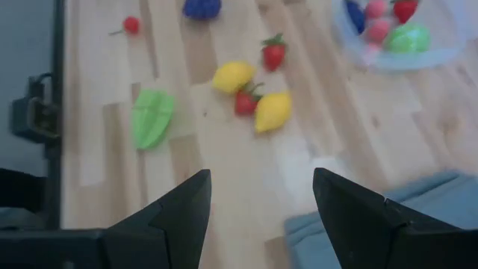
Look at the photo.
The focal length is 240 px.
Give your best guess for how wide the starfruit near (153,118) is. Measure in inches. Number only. 1.9
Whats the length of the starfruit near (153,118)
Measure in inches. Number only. 2.9
